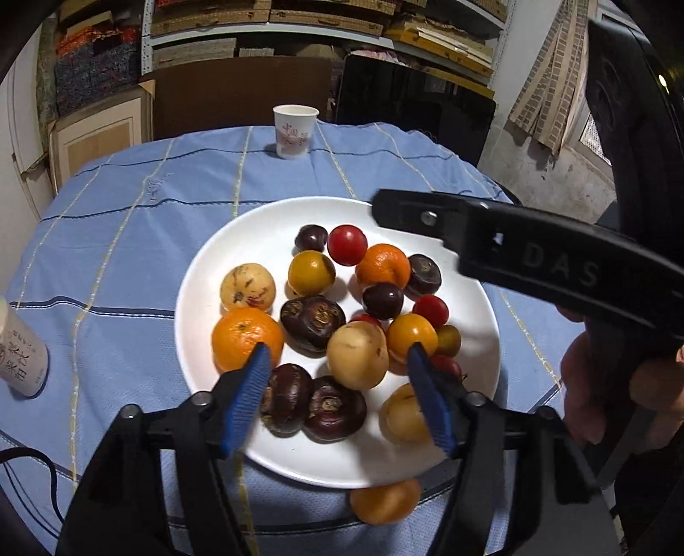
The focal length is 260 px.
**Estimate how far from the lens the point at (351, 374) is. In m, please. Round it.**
Approx. 0.14 m.

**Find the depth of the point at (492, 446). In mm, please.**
Approx. 52 mm.

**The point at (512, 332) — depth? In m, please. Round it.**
Approx. 0.24 m.

